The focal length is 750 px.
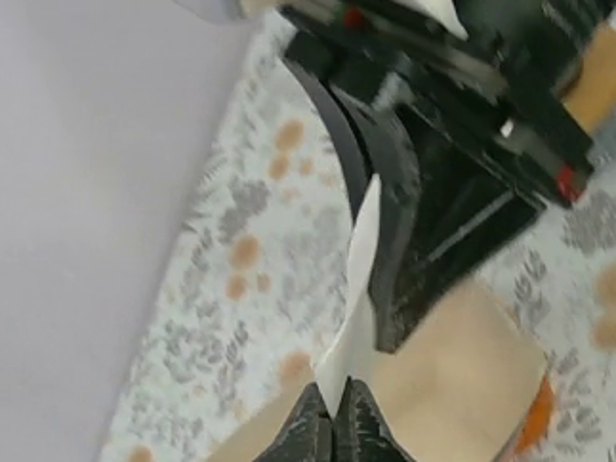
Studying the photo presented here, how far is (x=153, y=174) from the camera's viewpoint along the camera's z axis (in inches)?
35.51

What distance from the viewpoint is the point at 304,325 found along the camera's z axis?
29.83 inches

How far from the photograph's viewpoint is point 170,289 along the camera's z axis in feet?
2.93

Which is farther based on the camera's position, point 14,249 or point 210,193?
point 210,193

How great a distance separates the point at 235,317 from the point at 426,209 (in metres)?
0.60

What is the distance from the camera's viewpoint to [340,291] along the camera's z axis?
74.9cm

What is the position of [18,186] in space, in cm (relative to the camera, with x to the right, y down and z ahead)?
(-29.0, -4.4, 77.0)

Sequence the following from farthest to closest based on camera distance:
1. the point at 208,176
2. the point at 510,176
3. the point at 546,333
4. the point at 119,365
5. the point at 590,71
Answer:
1. the point at 208,176
2. the point at 119,365
3. the point at 546,333
4. the point at 590,71
5. the point at 510,176

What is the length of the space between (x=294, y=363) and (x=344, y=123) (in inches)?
21.16

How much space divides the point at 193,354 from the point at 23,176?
25.4 cm

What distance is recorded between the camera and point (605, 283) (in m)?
0.60

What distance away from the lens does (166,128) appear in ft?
3.00

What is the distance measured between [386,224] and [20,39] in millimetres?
633

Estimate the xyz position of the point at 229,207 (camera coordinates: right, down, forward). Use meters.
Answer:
(-0.091, -0.027, 0.893)

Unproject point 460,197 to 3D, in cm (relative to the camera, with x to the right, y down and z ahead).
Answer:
(5.1, -1.1, 25.0)

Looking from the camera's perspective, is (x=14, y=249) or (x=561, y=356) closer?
(x=561, y=356)

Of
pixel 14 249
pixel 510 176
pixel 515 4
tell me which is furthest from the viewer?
pixel 14 249

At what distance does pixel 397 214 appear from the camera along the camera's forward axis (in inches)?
9.39

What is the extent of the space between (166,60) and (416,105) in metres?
0.75

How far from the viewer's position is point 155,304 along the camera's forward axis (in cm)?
89.6

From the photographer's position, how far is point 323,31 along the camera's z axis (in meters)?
0.21

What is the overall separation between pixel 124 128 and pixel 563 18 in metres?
0.71
